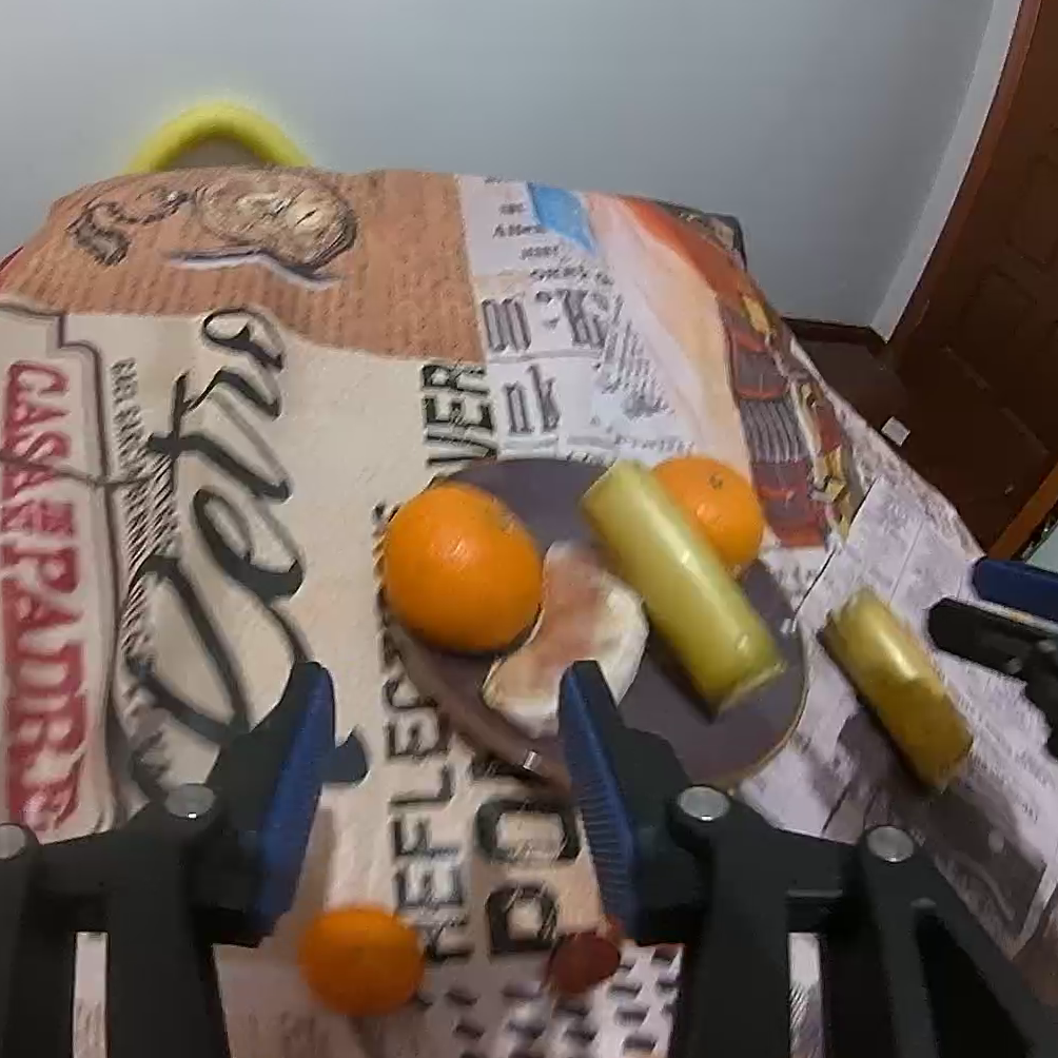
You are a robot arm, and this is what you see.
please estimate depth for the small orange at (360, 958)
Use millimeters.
Close to 151 mm.

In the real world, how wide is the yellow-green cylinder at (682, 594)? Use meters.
It measures about 0.037 m.

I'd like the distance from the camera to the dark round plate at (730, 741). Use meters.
It's roughly 0.227 m from the lens.

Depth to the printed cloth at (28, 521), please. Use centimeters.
24.1 cm.

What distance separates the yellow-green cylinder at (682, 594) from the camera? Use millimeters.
Estimated at 242 mm.

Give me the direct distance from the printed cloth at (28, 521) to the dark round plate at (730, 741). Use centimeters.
About 30.8 cm, straight-line.

